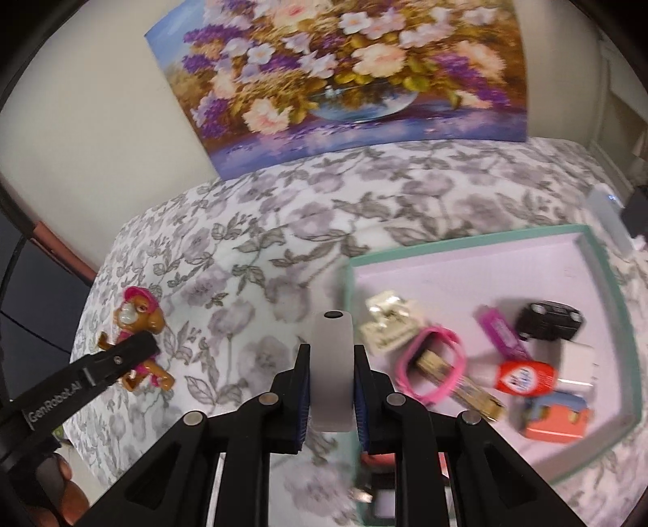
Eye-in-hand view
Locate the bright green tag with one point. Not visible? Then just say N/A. N/A
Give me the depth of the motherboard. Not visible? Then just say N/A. N/A
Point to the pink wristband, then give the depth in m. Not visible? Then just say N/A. (x=431, y=365), 0.170 m
